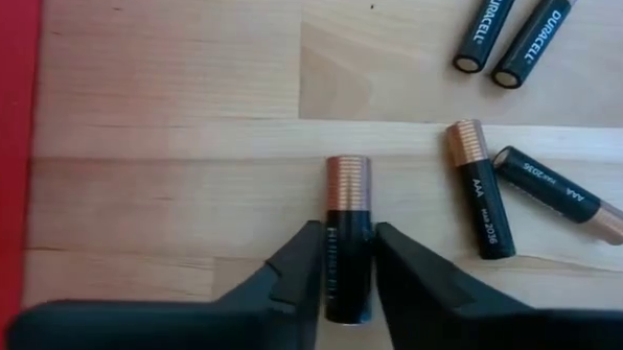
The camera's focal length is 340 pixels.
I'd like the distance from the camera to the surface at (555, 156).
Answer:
105 mm
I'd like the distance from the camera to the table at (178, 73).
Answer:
109 mm
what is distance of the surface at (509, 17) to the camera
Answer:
110 mm
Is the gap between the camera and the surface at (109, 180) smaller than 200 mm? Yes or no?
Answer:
yes
